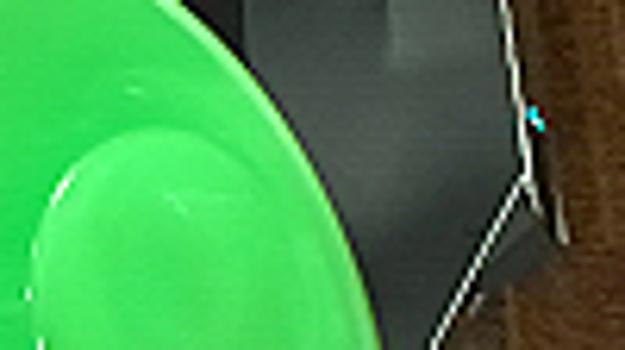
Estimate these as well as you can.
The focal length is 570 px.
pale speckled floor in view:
No.
